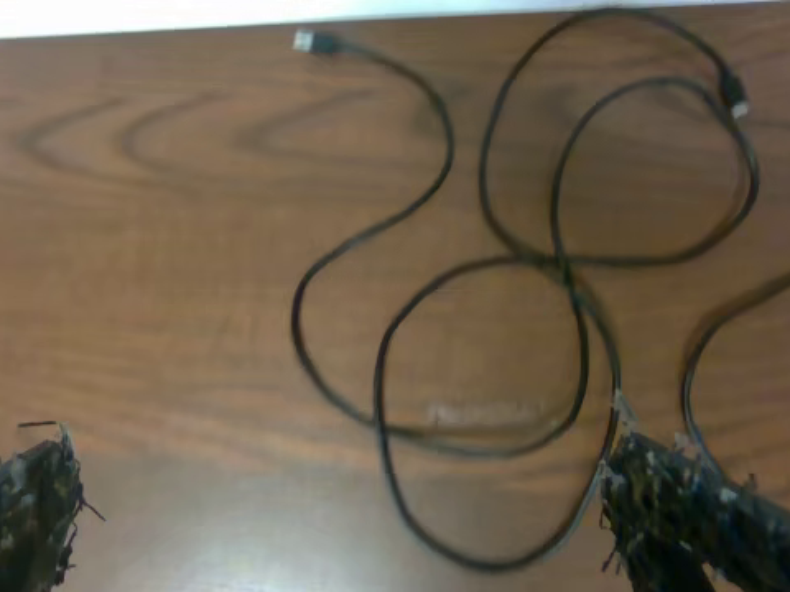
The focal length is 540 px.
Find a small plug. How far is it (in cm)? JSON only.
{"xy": [311, 41], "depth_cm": 41.4}
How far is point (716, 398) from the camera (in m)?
0.336
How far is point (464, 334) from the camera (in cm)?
36.8
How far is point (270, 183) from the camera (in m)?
0.413
